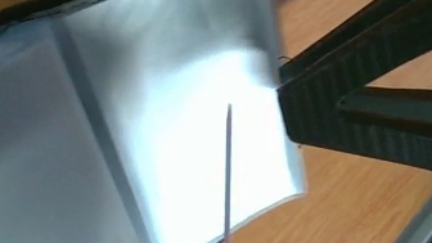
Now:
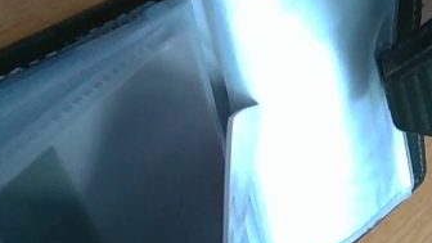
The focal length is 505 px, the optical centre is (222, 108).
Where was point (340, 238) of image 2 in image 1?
[220, 228]
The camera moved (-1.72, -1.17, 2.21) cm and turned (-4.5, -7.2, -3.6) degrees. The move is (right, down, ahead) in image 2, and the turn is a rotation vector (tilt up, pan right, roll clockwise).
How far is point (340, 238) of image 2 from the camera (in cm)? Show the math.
Same point in image 1: (220, 228)
Lens distortion: small
Without the rotation = (220, 228) rotated by (4.5, 7.2, 3.6) degrees = (277, 189)
Shift in x = 277 - 340 = -63 px
Pixels from centre = 277 - 222 = 55 px
Depth = (focal length * move right - pixels from centre * move ahead) / shift = (505 * (-1.72) - 55 * 2.21) / (-63) = (-868.6 - 121.55) / (-63) = -990.15 / (-63) = 15.7 cm
